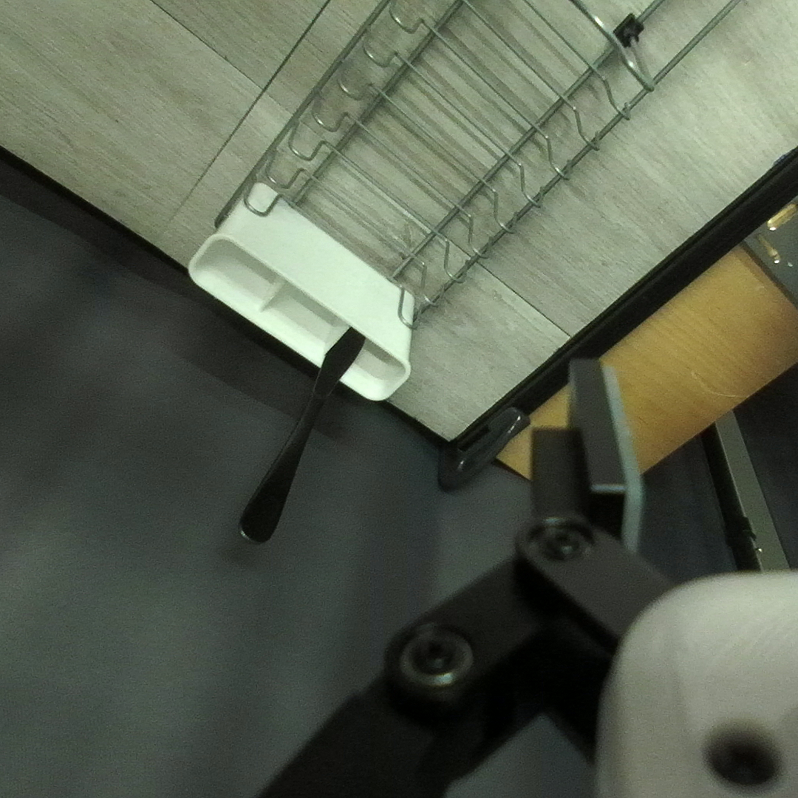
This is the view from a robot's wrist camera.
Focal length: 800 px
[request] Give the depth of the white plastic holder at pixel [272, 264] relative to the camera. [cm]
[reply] Roughly 50.9 centimetres from the viewpoint.
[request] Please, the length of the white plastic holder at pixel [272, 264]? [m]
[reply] My estimate is 0.148 metres.
